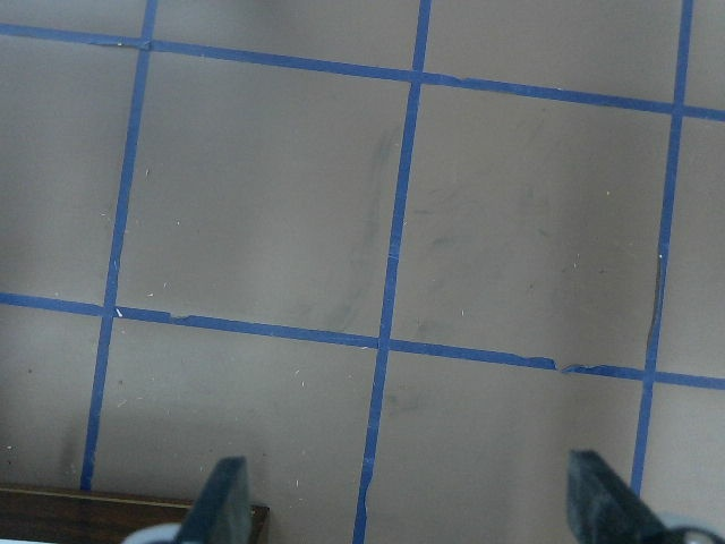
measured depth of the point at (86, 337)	459 millimeters
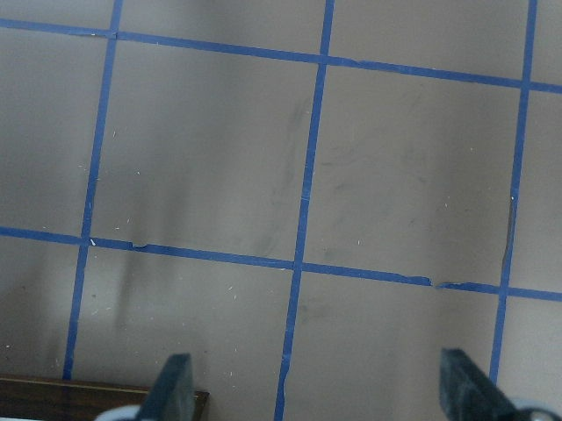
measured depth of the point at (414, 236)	463 millimeters
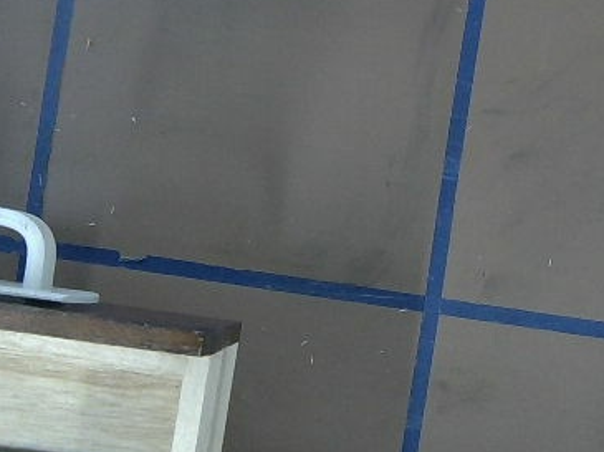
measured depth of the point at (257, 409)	464 millimeters
